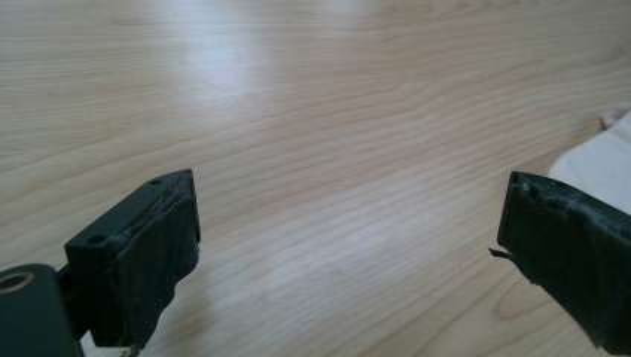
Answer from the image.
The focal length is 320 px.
Which object lies further away from the lens, the point at (389, 20) or the point at (325, 228)? Answer in a sentence. The point at (389, 20) is more distant.
How much farther off is the point at (601, 60) than the point at (2, 219)? Answer in a sentence. It's 0.186 meters farther away.
Give me the range from the camera to the point at (337, 292). Tell me briefly. Close to 0.117 meters.
Work out whether the point at (170, 165) or the point at (183, 103) is the more distant one. Answer in a sentence. The point at (183, 103) is more distant.
What's the straight distance from the point at (170, 165) over to the point at (337, 292)? Tell me briefly. ~0.085 meters
